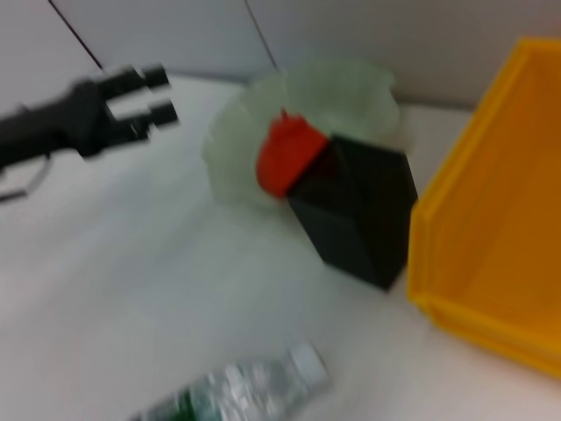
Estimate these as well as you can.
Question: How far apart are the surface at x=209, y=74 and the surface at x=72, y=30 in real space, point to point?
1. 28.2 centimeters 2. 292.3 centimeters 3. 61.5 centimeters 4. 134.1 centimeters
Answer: 1. 28.2 centimeters

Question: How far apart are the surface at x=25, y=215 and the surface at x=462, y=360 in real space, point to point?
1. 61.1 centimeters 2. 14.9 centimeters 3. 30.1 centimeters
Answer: 1. 61.1 centimeters

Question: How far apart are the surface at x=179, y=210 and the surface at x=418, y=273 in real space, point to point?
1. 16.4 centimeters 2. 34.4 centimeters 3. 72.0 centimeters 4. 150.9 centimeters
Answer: 2. 34.4 centimeters

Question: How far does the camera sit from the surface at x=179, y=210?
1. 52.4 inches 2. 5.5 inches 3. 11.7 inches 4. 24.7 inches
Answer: 4. 24.7 inches

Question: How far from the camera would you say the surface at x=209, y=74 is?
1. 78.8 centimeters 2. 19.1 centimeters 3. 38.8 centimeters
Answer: 1. 78.8 centimeters

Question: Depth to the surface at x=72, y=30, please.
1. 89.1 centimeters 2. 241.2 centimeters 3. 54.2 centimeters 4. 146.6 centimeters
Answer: 1. 89.1 centimeters

